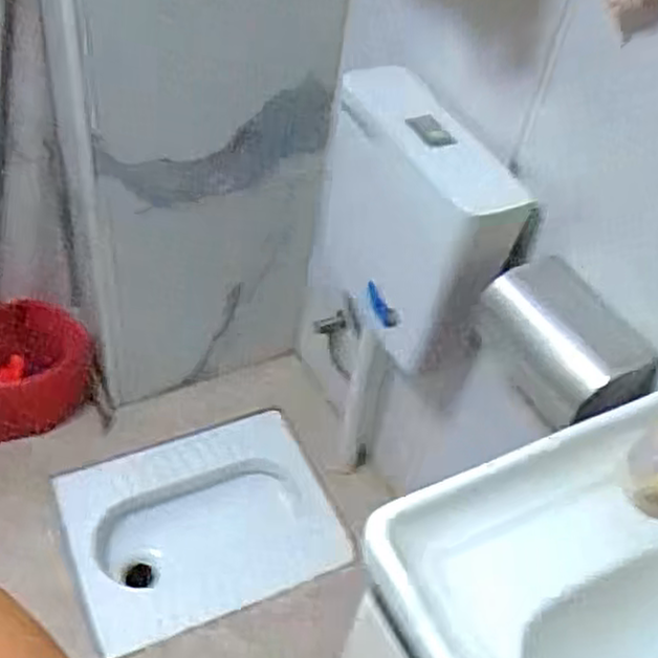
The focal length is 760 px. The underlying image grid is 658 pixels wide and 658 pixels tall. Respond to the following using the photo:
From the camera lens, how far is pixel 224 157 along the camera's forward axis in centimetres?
153.1

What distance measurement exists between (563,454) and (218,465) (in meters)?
1.142

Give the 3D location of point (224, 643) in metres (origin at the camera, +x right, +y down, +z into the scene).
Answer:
(-0.212, 0.629, 1.510)

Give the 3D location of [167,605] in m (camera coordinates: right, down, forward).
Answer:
(-0.347, 0.587, 1.598)

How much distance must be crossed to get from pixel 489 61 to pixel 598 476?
2.715ft

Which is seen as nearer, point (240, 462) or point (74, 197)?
point (74, 197)

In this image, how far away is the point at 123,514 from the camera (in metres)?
1.717

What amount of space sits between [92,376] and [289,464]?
0.532 metres

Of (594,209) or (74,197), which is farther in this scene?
(74,197)

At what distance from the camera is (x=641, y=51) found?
941 millimetres

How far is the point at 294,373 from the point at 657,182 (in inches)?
41.53

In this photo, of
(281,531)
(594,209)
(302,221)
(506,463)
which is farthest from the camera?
(281,531)

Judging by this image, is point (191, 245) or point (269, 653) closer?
point (269, 653)

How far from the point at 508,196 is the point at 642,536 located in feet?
1.729

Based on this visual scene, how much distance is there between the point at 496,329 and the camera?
1.250 m

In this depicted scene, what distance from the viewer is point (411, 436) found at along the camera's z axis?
5.926 feet

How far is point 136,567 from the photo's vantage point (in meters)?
1.772

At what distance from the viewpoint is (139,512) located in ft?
5.671

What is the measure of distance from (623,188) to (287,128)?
0.756m

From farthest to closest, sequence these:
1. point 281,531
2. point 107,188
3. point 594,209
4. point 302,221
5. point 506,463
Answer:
point 281,531 > point 302,221 > point 107,188 > point 594,209 > point 506,463

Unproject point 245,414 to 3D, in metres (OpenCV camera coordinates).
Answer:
(-0.218, 0.219, 1.936)

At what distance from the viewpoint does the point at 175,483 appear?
1795mm

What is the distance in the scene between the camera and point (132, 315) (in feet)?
6.166
